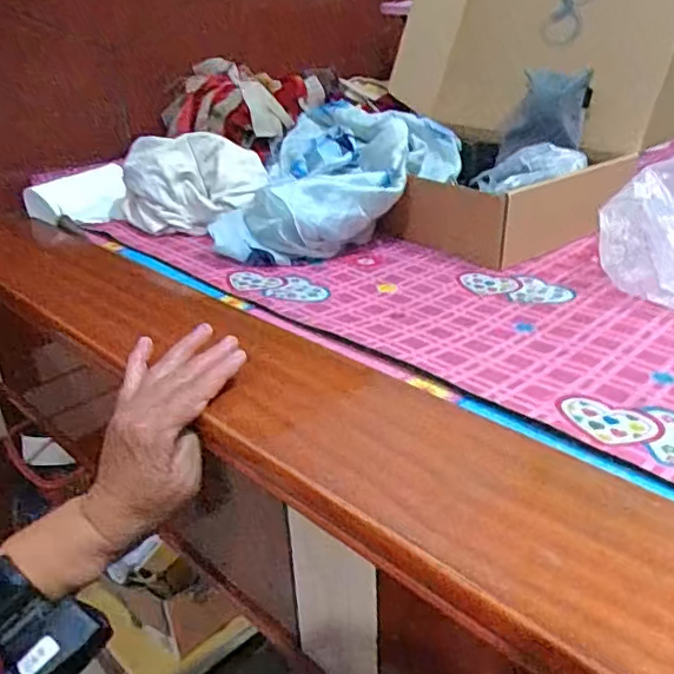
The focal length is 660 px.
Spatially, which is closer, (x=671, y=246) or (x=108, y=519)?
(x=108, y=519)

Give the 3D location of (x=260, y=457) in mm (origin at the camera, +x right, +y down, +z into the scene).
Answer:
(-47, 75, 405)

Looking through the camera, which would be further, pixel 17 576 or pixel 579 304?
pixel 579 304

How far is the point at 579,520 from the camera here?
340 millimetres

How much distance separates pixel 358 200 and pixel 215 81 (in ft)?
1.211

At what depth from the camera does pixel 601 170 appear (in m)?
0.721

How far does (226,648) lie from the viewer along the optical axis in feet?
3.064

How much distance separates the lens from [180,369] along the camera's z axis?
45.4 cm

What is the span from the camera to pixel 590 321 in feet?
1.905

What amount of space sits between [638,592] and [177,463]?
27.4cm

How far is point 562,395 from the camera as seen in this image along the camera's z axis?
1.530ft

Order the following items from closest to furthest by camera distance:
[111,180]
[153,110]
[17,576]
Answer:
[17,576]
[111,180]
[153,110]

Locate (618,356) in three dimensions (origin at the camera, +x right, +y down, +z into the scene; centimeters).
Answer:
(22.4, 1.5, 52.1)

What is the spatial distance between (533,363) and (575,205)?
0.337 m

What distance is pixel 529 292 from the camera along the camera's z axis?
640mm

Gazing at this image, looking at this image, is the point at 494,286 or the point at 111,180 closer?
the point at 494,286

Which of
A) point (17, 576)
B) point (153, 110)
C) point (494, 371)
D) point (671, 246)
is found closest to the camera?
point (17, 576)

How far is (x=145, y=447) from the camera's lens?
41.4 centimetres

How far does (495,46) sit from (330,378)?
0.862 m

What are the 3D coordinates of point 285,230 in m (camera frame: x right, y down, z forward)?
(-0.054, -0.112, 0.686)

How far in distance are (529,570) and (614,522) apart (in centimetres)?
5.9

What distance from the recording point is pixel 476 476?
373mm

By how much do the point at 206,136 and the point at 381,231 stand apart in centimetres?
23.4
